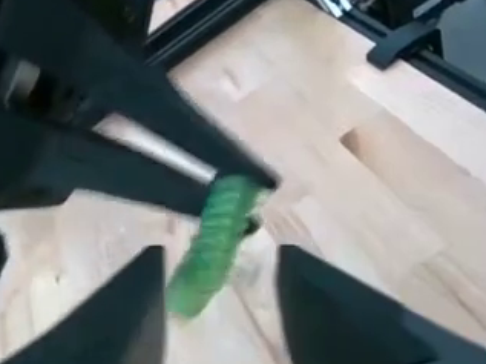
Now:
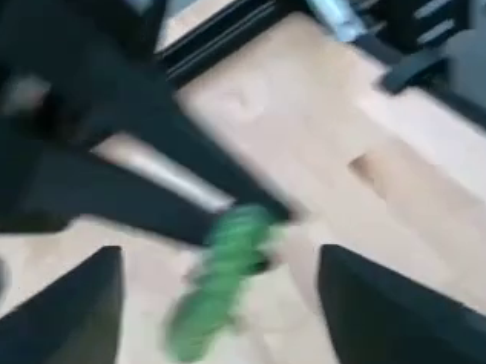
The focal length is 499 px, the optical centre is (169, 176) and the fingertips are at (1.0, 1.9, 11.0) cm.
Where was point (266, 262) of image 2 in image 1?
[252, 227]
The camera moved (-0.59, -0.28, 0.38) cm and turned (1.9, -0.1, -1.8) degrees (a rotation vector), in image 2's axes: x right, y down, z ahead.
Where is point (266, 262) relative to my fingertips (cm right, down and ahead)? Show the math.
Match in image 1: (252, 227)
Lens distortion: small
With the camera's turn undone = (252, 227) rotated by (-1.9, 0.1, 1.8) degrees = (251, 246)
Shift in y = 246 - 262 = -16 px
Pixels from centre = 246 - 176 = 70 px
Depth = (focal length * move down - pixels from centre * move ahead) / shift = (499 * (-0.28) - 70 * 0.38) / (-16) = (-139.72 - 26.6) / (-16) = -166.32 / (-16) = 10.4 cm
Right of the camera = (x - centre x) * depth / focal length = (266 - 169) * 10.4 / 499 = 2.0 cm
Down from the camera = (y - centre y) * depth / focal length = (262 - 176) * 10.4 / 499 = 1.8 cm
From the fingertips = (right, down, depth) - fingertips = (2.0, 1.8, 10.4) - (1.0, 1.9, 11.0) = (1.0, -0.1, -0.6) cm
Is that point where the fingertips would close? yes
